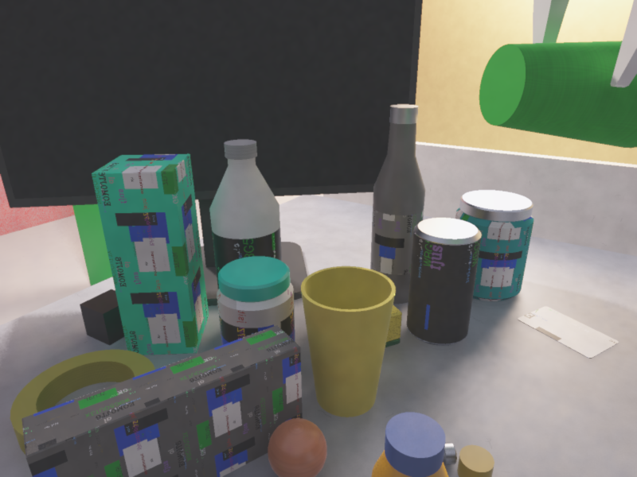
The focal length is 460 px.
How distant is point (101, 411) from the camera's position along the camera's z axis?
279mm

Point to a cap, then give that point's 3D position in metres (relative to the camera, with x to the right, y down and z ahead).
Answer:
[474, 462], at (0.112, 0.160, 0.327)

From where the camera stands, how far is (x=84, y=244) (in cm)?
180.3

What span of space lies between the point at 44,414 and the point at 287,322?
182 millimetres

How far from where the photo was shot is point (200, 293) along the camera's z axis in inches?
19.52

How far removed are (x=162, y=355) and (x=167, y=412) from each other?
0.19 m

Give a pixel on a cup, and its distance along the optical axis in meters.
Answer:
(347,335), 0.347 meters

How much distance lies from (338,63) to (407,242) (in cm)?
22.8

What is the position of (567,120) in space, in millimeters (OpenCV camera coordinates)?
(161, -77, 297)

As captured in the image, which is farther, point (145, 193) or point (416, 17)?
point (416, 17)

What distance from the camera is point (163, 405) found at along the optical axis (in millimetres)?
288

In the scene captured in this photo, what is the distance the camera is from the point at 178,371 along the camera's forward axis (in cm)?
31.3

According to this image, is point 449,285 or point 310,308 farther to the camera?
point 449,285

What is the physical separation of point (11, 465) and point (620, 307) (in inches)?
24.99

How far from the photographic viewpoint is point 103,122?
53.9 cm

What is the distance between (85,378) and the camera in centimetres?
42.5

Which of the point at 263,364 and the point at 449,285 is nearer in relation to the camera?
the point at 263,364

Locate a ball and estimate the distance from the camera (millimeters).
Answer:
(297, 449), 313 millimeters

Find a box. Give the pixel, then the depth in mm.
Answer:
(175,416), 295 mm

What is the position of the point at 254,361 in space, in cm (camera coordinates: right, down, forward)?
(-4.5, 8.6, 32.2)

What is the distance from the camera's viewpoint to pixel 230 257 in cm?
44.1
